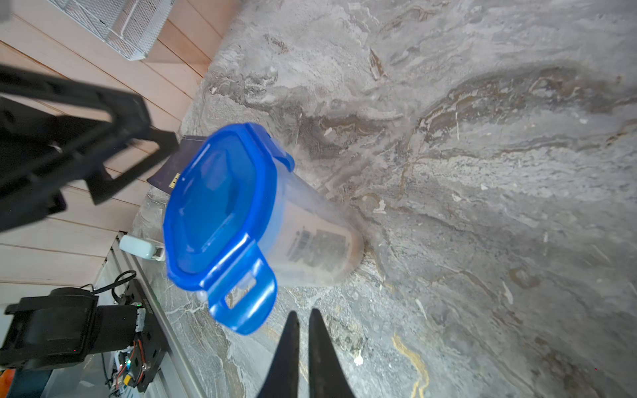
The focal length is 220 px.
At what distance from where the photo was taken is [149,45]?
50.8 cm

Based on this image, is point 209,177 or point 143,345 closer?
point 209,177

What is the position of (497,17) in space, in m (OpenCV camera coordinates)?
(0.182, -0.158, 0.210)

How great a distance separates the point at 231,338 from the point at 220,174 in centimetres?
23.1

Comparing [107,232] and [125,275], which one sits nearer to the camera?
[125,275]

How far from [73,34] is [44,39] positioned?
47 mm

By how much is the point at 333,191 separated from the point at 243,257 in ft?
0.565

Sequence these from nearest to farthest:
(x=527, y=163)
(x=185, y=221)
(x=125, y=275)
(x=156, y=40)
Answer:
(x=185, y=221)
(x=527, y=163)
(x=125, y=275)
(x=156, y=40)

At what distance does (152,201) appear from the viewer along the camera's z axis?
0.546m

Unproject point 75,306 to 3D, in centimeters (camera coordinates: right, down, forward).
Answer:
(-30.1, 13.5, 29.0)

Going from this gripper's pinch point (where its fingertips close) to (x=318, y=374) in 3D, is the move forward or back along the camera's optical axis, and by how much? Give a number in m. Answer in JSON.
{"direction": "back", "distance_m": 0.031}

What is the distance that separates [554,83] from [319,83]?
0.805ft

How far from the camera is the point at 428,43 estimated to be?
244mm

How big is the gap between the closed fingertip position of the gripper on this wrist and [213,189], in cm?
8.0

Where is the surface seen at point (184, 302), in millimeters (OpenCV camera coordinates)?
(-190, 155, 348)

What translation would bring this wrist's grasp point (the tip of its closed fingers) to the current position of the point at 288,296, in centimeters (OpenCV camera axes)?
(-2.0, 5.2, 15.0)

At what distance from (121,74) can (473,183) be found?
0.702 metres

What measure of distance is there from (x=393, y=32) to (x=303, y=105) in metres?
0.143

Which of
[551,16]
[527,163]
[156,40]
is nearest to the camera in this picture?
[527,163]

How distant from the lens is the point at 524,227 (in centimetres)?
15.5

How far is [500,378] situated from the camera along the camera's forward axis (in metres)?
0.139

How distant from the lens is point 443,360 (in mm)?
157

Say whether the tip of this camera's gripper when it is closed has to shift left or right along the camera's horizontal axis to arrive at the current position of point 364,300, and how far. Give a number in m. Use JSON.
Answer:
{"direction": "right", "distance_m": 0.052}

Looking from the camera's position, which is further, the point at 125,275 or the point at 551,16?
the point at 125,275

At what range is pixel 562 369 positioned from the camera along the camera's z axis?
0.127 metres

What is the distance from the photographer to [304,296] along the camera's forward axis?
0.234m

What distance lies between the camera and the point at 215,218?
0.370ft
